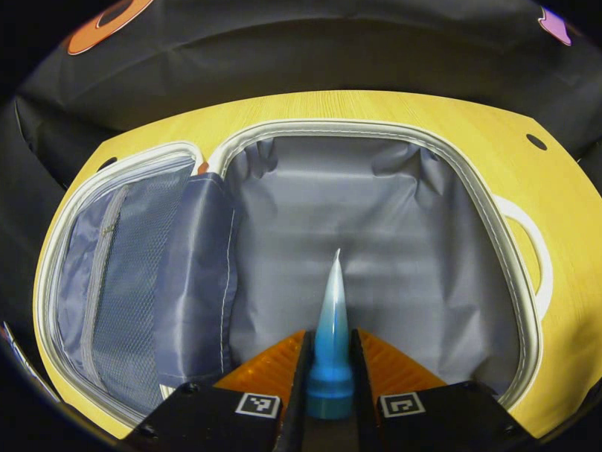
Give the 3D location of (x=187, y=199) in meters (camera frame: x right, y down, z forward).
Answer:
(-0.084, -0.022, 0.159)

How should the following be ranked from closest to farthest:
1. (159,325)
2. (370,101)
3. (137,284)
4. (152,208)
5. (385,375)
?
(385,375) → (159,325) → (137,284) → (152,208) → (370,101)

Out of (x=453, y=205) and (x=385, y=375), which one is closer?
(x=385, y=375)

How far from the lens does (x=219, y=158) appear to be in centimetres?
18.0

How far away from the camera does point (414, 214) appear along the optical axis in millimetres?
205

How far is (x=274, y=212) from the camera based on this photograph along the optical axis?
0.22 meters

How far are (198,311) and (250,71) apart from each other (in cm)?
40.3

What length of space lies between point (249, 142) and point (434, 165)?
174 mm

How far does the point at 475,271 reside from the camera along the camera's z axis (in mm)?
137

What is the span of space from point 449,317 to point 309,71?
0.44 metres

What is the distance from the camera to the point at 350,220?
0.685 ft

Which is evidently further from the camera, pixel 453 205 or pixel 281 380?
pixel 453 205

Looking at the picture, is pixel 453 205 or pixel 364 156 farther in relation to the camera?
pixel 364 156

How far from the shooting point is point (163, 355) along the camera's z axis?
96mm

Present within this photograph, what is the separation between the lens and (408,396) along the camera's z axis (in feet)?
0.19

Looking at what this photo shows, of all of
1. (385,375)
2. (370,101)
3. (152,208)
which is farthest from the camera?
(370,101)

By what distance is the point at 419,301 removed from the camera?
16.1cm

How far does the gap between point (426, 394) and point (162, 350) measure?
0.431ft

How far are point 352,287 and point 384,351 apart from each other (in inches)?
2.97

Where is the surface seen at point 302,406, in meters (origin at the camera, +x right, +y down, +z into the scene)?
(-0.003, 0.087, 0.073)

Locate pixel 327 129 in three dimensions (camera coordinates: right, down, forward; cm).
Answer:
(2.2, -10.0, 19.8)

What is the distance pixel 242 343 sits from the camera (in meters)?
0.15

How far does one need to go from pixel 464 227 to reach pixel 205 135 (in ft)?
1.20
